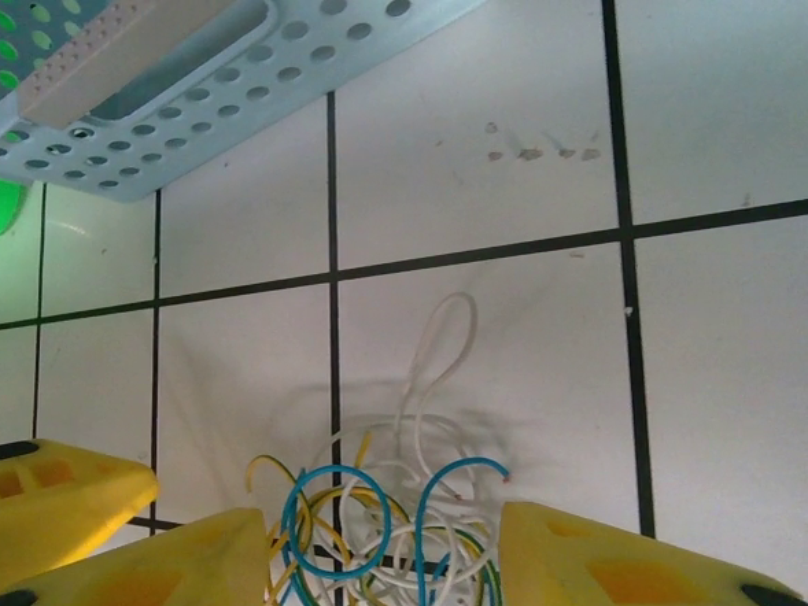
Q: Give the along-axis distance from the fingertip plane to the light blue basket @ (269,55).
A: 13.3cm
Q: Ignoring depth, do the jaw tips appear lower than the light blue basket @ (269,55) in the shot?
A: yes
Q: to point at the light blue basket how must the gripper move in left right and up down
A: left: 3.6cm, up: 7.6cm
